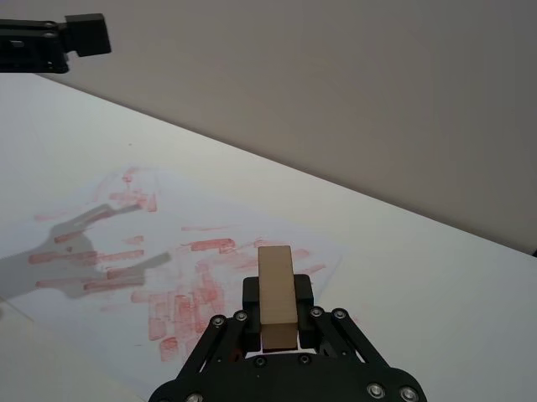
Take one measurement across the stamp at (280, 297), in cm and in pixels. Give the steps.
Actual span ≈ 1.7 cm
Endpoints: (258, 299), (295, 297)
Apparent span = √((295 − 258)² + (299 − 297)²) = 37 px
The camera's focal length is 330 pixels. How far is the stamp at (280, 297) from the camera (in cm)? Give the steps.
Distance = focal length × actual span / apparent span = 330 × 1.7 / 37 = 15.2 cm
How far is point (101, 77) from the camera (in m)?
0.559
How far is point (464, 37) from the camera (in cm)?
32.2
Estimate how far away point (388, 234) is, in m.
0.359
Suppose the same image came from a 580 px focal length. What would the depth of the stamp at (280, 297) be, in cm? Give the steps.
Distance = focal length × actual span / apparent span = 580 × 1.7 / 37 = 26.6 cm
